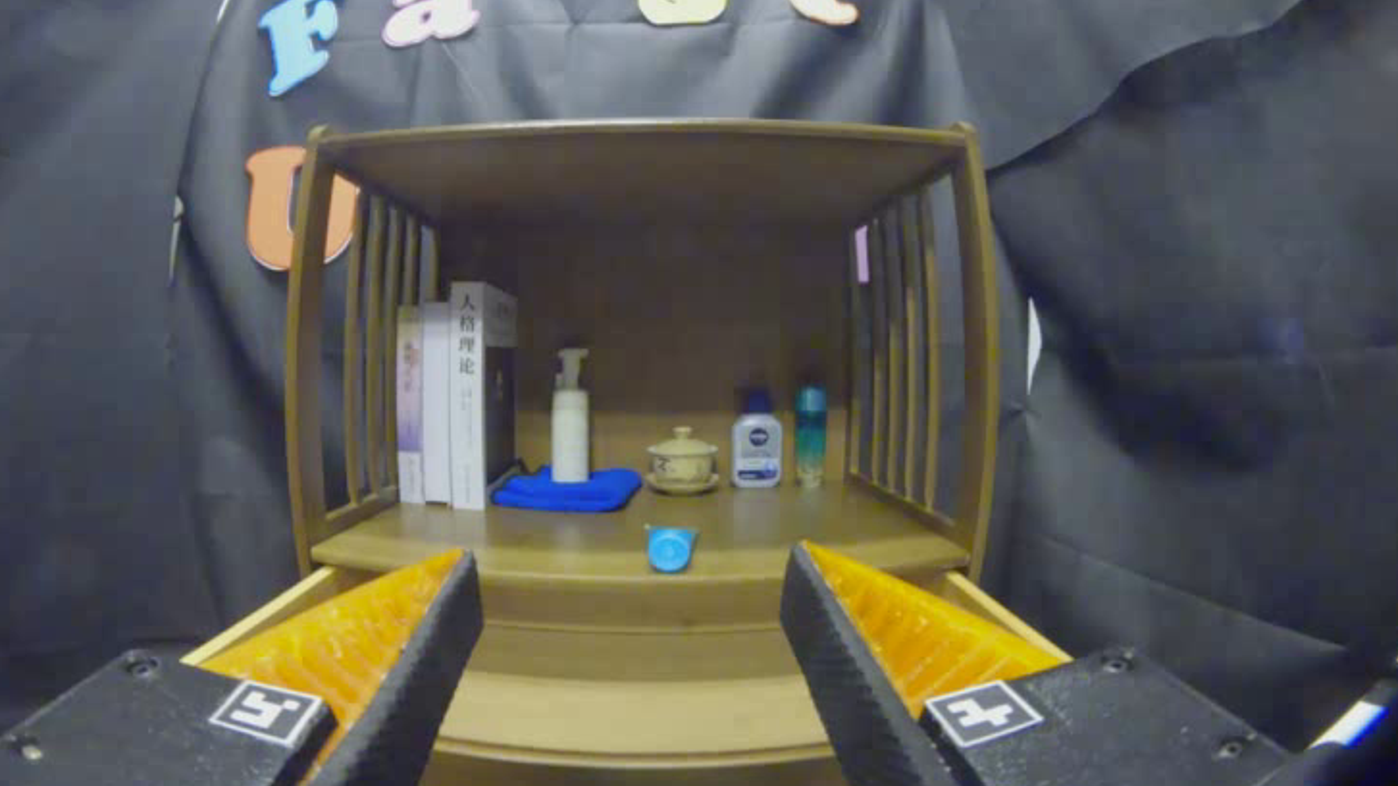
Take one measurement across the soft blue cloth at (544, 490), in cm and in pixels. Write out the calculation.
Real size ≈ 15.2 cm
Edges: (495, 490), (636, 490)
Apparent size = 636 - 495 = 141 px
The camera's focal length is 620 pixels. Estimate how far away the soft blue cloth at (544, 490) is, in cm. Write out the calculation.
Distance = focal length * real size / apparent size = 620 * 15.2 / 141 = 66.8 cm
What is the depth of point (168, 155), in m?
0.92
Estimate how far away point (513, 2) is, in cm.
118.7
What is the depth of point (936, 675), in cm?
8.0
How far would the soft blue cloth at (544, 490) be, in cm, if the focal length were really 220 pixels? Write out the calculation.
Distance = focal length * real size / apparent size = 220 * 15.2 / 141 = 23.7 cm
